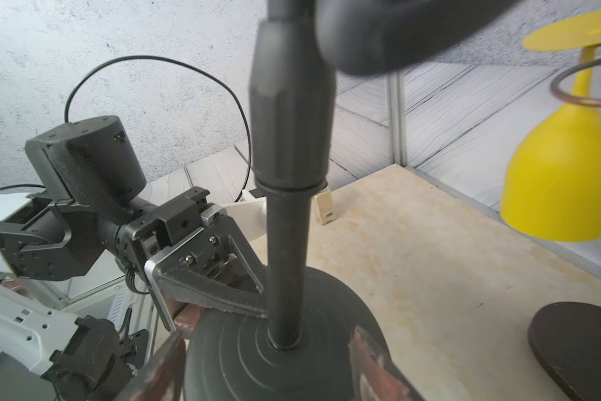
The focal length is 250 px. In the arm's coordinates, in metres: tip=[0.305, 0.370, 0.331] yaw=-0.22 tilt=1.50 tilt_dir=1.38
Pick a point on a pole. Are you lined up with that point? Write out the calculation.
Pole: pixel (284, 262)
Spot straight below the gripper: (293, 386)
Gap right in the image ≈ 0.012 m (measured in the arm's xy plane; from this camera angle, the point appears left of the landing spot)
Gap up in the image ≈ 0.012 m
Image right, in the arm's axes = (cos(yaw), sin(yaw)) = (cos(-0.22), sin(-0.22)) = (0.976, -0.218)
Image up, in the arm's axes = (-sin(yaw), cos(yaw)) = (0.218, 0.976)
Move = gap right · image right + gap up · image up = 0.012 · (0.976, -0.218) + 0.012 · (0.218, 0.976) = (0.014, 0.009) m
New position = tip + move = (0.305, 0.370) + (0.014, 0.009) = (0.319, 0.379) m
Distance to move = √(0.014² + 0.009²) = 0.017 m
Lined up (within 0.02 m)? 0.017 < 0.02, so yes
